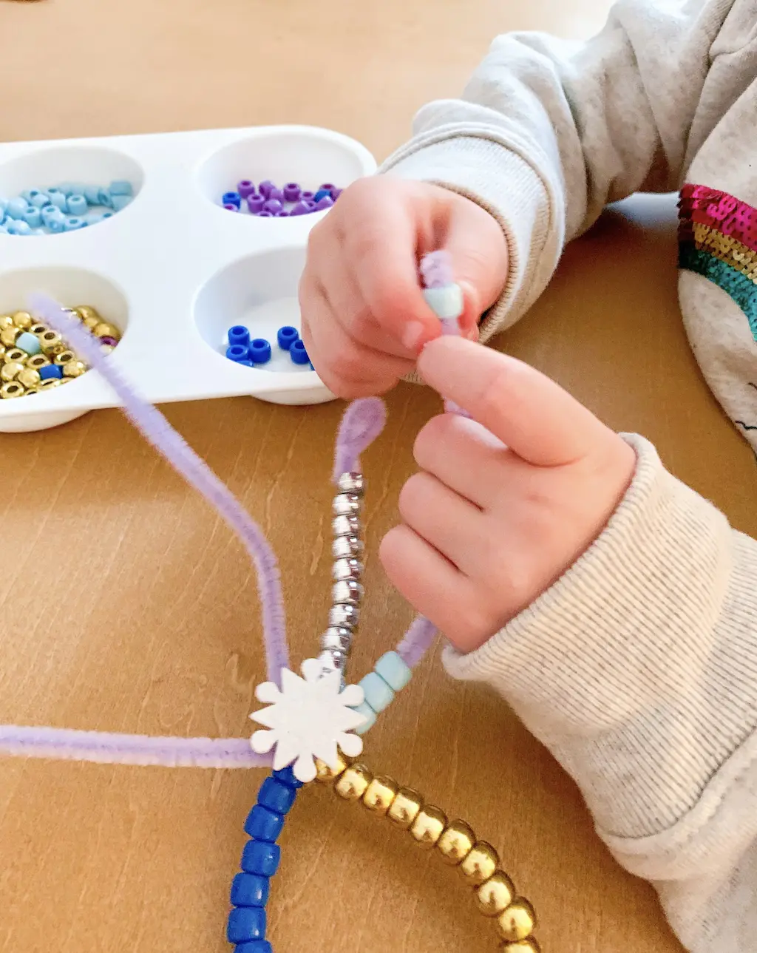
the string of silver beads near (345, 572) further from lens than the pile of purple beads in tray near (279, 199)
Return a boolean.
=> false
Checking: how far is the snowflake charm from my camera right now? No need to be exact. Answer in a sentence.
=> The distance between the lens and the snowflake charm is 264 millimetres.
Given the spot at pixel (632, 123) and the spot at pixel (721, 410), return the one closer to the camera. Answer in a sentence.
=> In the comparison between the spot at pixel (632, 123) and the spot at pixel (721, 410), the closer to the camera is the spot at pixel (721, 410).
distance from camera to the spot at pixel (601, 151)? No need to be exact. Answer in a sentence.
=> Seen from the camera, the spot at pixel (601, 151) lies at a depth of 419 millimetres.
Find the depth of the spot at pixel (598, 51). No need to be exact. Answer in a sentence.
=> The spot at pixel (598, 51) is at a depth of 428 millimetres.
